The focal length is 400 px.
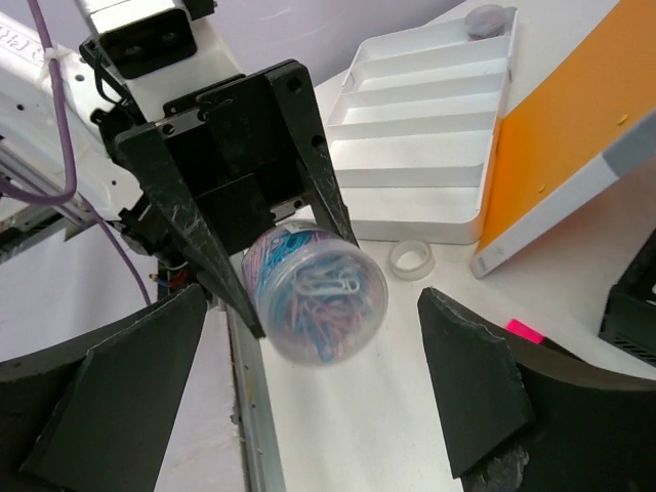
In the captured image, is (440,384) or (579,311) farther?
(579,311)

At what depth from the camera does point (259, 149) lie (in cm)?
23.0

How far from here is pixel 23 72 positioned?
1.063ft

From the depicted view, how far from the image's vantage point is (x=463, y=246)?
0.465 metres

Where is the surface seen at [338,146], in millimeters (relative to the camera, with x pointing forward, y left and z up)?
(658, -17, 173)

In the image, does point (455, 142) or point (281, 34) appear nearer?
point (455, 142)

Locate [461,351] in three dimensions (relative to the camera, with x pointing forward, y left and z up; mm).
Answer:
(106, -35, -26)

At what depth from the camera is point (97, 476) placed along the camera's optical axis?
0.083 m

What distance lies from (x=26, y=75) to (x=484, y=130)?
510 millimetres

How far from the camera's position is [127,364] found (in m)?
0.094

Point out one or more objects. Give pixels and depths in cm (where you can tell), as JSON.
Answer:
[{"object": "tape roll", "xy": [413, 259], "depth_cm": 48.2}, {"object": "pink scrap", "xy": [523, 330]}]

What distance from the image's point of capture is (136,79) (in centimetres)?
19.4

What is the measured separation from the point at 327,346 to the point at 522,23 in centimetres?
70.2

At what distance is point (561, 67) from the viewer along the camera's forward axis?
1.485ft

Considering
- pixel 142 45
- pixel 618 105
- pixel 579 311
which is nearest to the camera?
pixel 142 45

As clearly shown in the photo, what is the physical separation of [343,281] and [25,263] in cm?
98.2

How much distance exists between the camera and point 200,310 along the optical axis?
0.483 ft

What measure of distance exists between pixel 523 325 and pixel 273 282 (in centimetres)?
29.5
